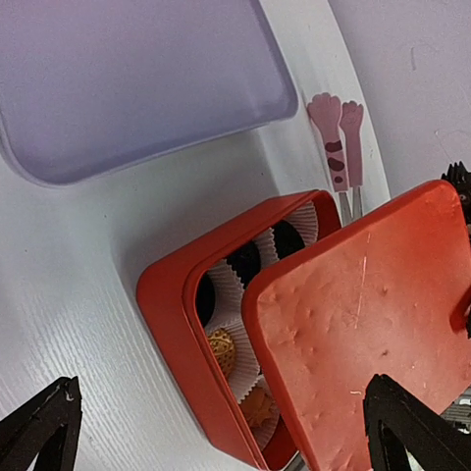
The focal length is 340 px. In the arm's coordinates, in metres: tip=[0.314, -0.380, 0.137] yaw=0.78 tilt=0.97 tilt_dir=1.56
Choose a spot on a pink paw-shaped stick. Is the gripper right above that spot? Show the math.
Pink paw-shaped stick: pixel (325, 107)
Going straight down, the gripper lands at: (73, 342)
Offset right in the picture ≈ 0.260 m
Offset up in the picture ≈ 0.248 m
Picture right, in the arm's axes = (cos(yaw), sin(yaw)) = (cos(0.78), sin(0.78)) = (0.711, 0.703)
Picture up, in the arm's axes = (-sin(yaw), cos(yaw)) = (-0.703, 0.711)
Move = offset right × picture right + offset up × picture up = 0.260 × (0.711, 0.703) + 0.248 × (-0.703, 0.711) = (0.011, 0.359) m
New position = tip + move = (0.314, -0.380) + (0.011, 0.359) = (0.325, -0.021) m
Distance to move = √(0.011² + 0.359²) = 0.359 m
Lined up (within 0.02 m)? 0.359 ≥ 0.02, so no
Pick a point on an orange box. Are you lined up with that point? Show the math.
Orange box: pixel (368, 301)
Going straight down, the gripper lands at: (73, 342)
Offset right in the picture ≈ 0.123 m
Offset up in the picture ≈ 0.026 m
Picture right, in the arm's axes = (cos(yaw), sin(yaw)) = (cos(0.78), sin(0.78)) = (0.711, 0.703)
Picture up, in the arm's axes = (-sin(yaw), cos(yaw)) = (-0.703, 0.711)
Move = offset right × picture right + offset up × picture up = 0.123 × (0.711, 0.703) + 0.026 × (-0.703, 0.711) = (0.069, 0.105) m
New position = tip + move = (0.314, -0.380) + (0.069, 0.105) = (0.383, -0.275) m
Distance to move = √(0.069² + 0.105²) = 0.126 m
Lined up (within 0.02 m)? 0.126 ≥ 0.02, so no
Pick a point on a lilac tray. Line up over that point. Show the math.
Lilac tray: pixel (102, 85)
Going straight down, the gripper lands at: (73, 342)
Offset right in the picture ≈ 0.001 m
Offset up in the picture ≈ 0.169 m
Picture right, in the arm's axes = (cos(yaw), sin(yaw)) = (cos(0.78), sin(0.78)) = (0.711, 0.703)
Picture up, in the arm's axes = (-sin(yaw), cos(yaw)) = (-0.703, 0.711)
Move = offset right × picture right + offset up × picture up = 0.001 × (0.711, 0.703) + 0.169 × (-0.703, 0.711) = (-0.118, 0.121) m
New position = tip + move = (0.314, -0.380) + (-0.118, 0.121) = (0.196, -0.259) m
Distance to move = √((-0.118)² + 0.121²) = 0.169 m
Already lined up (within 0.02 m)? 0.169 ≥ 0.02, so no
